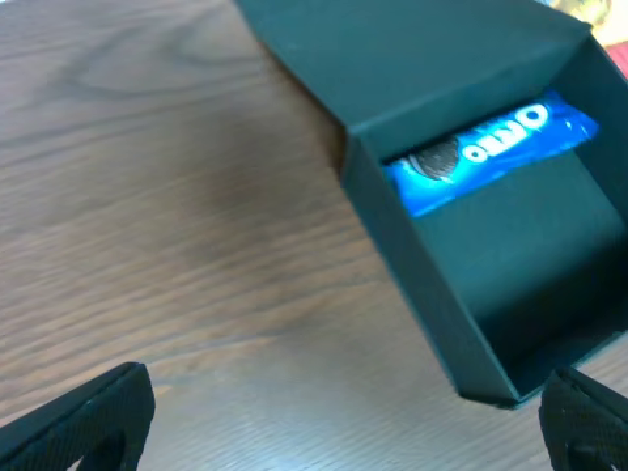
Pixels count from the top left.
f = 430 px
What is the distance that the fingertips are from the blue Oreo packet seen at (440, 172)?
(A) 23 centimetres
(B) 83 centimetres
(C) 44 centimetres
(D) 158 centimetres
A
